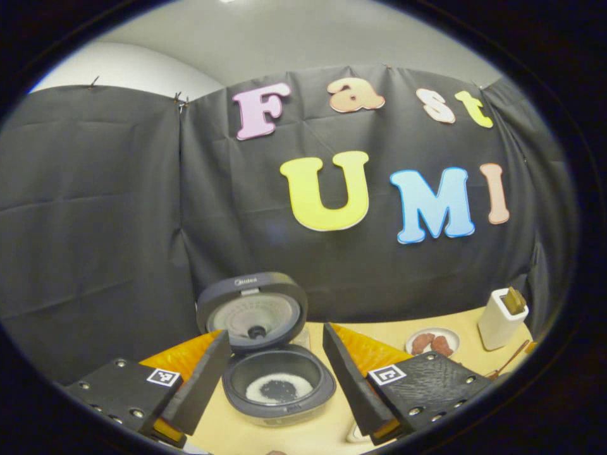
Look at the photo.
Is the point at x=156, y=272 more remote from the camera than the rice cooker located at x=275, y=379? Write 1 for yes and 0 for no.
1
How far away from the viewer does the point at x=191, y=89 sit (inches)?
About 37.6 in from the camera.
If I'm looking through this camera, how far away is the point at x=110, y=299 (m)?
I'd estimate 0.461 m.
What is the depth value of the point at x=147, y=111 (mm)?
The point at x=147, y=111 sits about 683 mm away.
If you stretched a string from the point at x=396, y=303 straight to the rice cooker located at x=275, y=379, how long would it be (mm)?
About 605 mm.
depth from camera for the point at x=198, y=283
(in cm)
Estimated at 91.2 cm.
